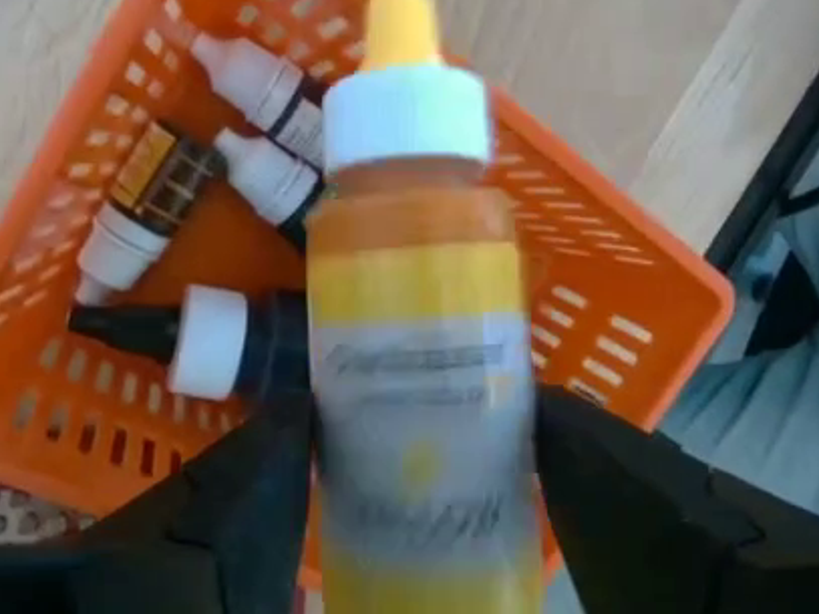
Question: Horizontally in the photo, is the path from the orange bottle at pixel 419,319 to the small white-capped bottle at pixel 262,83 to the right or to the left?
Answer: Left

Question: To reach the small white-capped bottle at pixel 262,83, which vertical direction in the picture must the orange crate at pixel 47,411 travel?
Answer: Up

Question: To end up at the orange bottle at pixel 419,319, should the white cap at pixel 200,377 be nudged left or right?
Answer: Right

